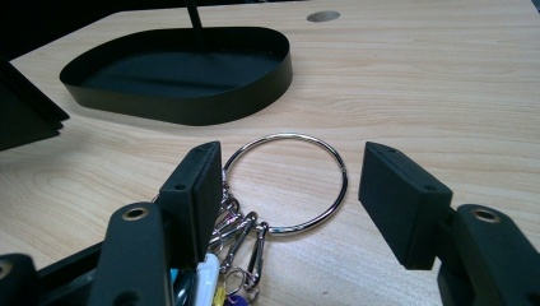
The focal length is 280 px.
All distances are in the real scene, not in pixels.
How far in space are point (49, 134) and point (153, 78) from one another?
14.4 centimetres

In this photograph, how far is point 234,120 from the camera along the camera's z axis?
250 millimetres

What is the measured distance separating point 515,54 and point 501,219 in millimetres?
281

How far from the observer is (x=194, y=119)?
24.8cm

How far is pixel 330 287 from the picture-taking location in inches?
5.24

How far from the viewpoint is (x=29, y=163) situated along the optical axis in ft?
0.828

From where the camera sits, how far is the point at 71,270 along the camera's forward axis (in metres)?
0.062

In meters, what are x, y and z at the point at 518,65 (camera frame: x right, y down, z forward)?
(0.220, -0.077, 0.242)

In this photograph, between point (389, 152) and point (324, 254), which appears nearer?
point (389, 152)

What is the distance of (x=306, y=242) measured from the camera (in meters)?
0.152

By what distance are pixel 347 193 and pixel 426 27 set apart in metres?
0.275

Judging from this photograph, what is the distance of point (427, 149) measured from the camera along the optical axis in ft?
0.617

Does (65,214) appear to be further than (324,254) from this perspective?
Yes

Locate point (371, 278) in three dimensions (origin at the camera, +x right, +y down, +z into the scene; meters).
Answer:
(0.049, 0.061, 0.133)

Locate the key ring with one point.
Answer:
(287, 185)

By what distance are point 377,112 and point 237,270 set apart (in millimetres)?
164

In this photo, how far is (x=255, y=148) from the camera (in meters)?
0.218

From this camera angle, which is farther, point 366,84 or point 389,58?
point 389,58
